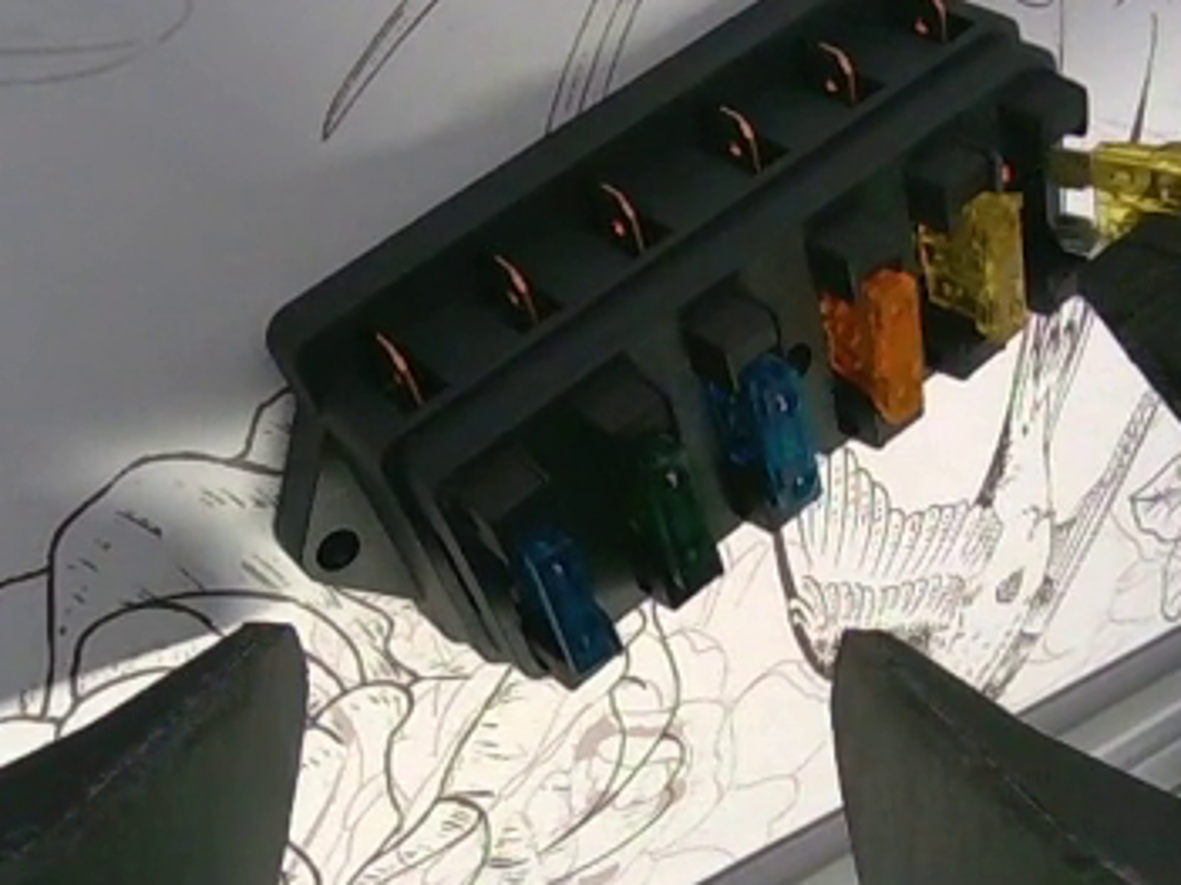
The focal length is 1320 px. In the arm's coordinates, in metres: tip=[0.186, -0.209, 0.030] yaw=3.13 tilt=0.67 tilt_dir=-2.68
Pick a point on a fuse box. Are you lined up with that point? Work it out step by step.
Fuse box: at (597, 368)
Spot straight below the gripper: (525, 651)
Gap right in the image: about 0.009 m
Gap up in the image: about 0.034 m
Image right, in the arm's axes = (cos(yaw), sin(yaw)) = (cos(3.13), sin(3.13)) = (-1.000, 0.012)
Image up, in the arm's axes = (-sin(yaw), cos(yaw)) = (-0.012, -1.000)
Move = gap right * image right + gap up * image up = 0.009 * (-1.000, 0.012) + 0.034 * (-0.012, -1.000) = (-0.009, -0.034) m
New position = tip + move = (0.186, -0.209) + (-0.009, -0.034) = (0.177, -0.243) m
Length of the move = sqrt((-0.009)^2 + (-0.034)^2) = 0.035 m
Lined up (within 0.02 m)? 0.035 >= 0.02, so no
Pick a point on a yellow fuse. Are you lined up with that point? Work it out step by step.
Yellow fuse: at (970, 267)
Spot straight below the gripper: (525, 651)
Gap right in the image: about 0.058 m
Gap up in the image: about 0.035 m
Image right, in the arm's axes = (cos(yaw), sin(yaw)) = (cos(3.13), sin(3.13)) = (-1.000, 0.012)
Image up, in the arm's axes = (-sin(yaw), cos(yaw)) = (-0.012, -1.000)
Move = gap right * image right + gap up * image up = 0.058 * (-1.000, 0.012) + 0.035 * (-0.012, -1.000) = (-0.058, -0.034) m
New position = tip + move = (0.186, -0.209) + (-0.058, -0.034) = (0.128, -0.243) m
Length of the move = sqrt((-0.058)^2 + (-0.034)^2) = 0.067 m
Lined up (within 0.02 m)? 0.067 >= 0.02, so no
